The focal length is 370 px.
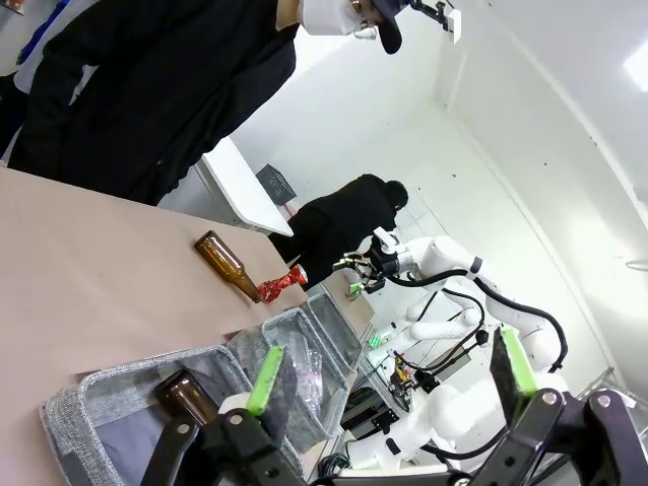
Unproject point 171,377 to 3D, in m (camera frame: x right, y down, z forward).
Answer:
(-0.182, 0.160, 0.393)

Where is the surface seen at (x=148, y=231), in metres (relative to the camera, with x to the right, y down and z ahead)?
(-0.323, -0.022, 0.628)

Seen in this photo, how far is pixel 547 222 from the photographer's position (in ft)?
9.50

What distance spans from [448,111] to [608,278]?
2.18 m

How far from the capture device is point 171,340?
0.50 meters

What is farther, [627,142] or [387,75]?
[387,75]

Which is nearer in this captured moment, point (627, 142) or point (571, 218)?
point (627, 142)

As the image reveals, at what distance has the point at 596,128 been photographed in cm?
161.9

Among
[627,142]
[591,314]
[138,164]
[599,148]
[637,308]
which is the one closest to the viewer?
[138,164]

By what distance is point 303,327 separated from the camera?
31.83 inches

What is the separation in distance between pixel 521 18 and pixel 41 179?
2.22 meters

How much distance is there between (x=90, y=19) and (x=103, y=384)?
55.1 centimetres

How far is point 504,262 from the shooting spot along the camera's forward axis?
3.20m

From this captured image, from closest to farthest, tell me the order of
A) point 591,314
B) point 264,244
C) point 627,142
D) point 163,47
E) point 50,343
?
point 50,343 < point 163,47 < point 264,244 < point 627,142 < point 591,314

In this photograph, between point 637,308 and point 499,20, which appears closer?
point 499,20

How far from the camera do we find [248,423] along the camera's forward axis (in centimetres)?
9.0

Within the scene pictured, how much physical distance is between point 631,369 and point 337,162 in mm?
3680

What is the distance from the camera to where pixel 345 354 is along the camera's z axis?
111.0 cm

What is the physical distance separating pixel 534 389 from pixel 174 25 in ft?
2.20

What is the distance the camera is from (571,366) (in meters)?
2.96

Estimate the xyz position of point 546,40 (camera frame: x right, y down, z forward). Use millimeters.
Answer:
(1206, -1107, 1517)

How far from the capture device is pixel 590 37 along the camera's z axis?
120.7 centimetres

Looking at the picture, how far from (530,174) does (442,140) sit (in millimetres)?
997
